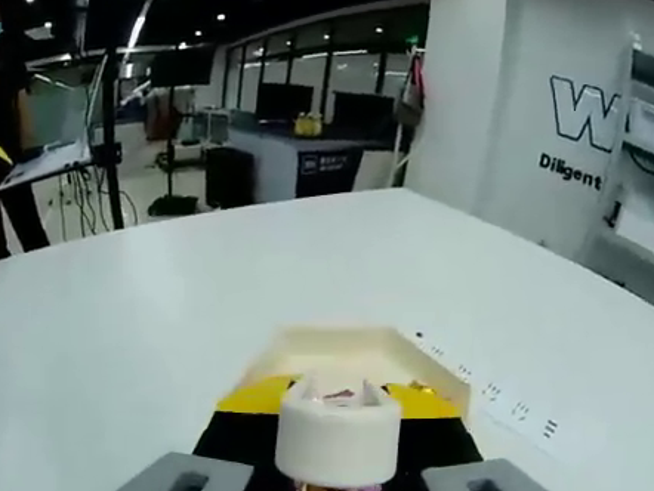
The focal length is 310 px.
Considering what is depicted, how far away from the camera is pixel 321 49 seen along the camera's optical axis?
391.5 cm

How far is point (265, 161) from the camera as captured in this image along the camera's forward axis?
2386 millimetres

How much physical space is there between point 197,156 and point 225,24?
8.963 feet

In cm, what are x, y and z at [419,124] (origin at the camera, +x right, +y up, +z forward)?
(76.2, 99.7, 237.3)

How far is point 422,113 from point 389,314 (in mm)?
2350

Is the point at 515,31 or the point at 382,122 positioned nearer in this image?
the point at 515,31

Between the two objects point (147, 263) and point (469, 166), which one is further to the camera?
point (469, 166)

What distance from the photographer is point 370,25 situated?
10.516 ft

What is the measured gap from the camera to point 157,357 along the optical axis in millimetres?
283

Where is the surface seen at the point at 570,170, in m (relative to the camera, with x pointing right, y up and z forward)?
(1.778, 0.545, 1.732)

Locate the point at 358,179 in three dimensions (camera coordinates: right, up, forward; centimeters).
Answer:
(25.2, 52.2, 243.9)

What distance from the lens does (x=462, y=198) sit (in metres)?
2.256

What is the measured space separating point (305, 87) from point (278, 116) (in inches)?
15.30

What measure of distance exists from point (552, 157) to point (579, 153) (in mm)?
229

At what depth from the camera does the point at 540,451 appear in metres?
0.201

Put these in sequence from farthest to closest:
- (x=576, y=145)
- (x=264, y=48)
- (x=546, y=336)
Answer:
(x=264, y=48), (x=576, y=145), (x=546, y=336)

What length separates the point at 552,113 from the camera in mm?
1733

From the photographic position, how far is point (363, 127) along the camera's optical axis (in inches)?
114.24

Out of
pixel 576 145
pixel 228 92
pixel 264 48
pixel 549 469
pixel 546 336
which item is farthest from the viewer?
pixel 228 92

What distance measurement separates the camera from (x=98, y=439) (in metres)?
0.176

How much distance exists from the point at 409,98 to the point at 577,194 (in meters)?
1.519

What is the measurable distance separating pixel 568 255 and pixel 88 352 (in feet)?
8.554

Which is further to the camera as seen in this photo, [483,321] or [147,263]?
[147,263]
